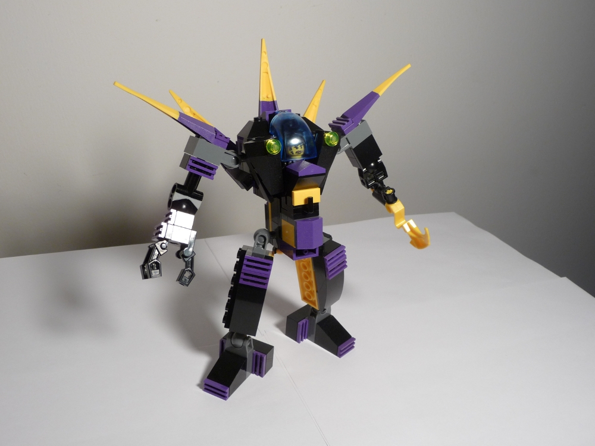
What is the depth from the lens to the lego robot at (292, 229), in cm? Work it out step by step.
Edge pixels: (264, 39), (261, 377)
Real size across the line of sight: about 20.7 cm
Size in pixels = sqrt((264 - 261)^2 + (377 - 39)^2) = 338 px
Focal length: about 550 px
Depth = focal length * real size / size in pixels = 550 * 20.7 / 338 = 33.7 cm
